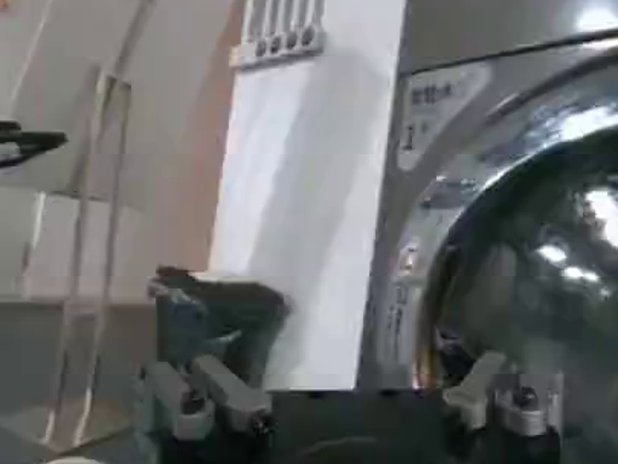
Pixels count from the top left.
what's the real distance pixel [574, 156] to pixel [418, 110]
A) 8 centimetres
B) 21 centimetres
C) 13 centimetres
B) 21 centimetres
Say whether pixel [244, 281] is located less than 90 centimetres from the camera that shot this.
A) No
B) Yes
A) No
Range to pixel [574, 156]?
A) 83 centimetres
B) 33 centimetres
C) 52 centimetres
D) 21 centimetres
C) 52 centimetres
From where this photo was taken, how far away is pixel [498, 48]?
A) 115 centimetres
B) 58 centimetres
B) 58 centimetres
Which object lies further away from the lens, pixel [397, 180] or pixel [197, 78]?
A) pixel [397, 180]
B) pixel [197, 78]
B) pixel [197, 78]
